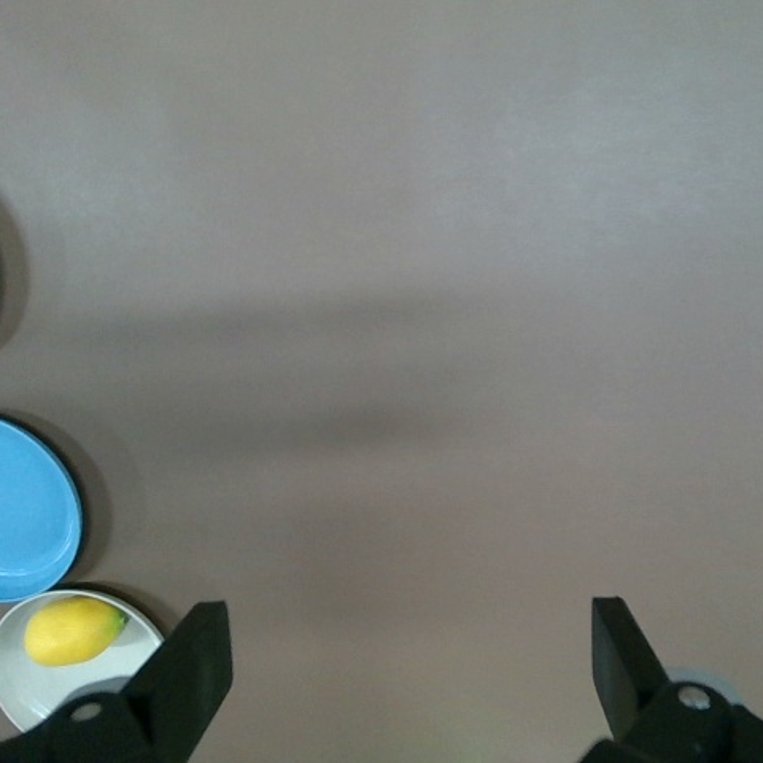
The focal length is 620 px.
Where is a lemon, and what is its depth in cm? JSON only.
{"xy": [73, 631], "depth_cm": 58.8}
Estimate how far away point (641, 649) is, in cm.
12.2
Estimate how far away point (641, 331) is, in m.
0.527
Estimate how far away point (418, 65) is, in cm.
48.7
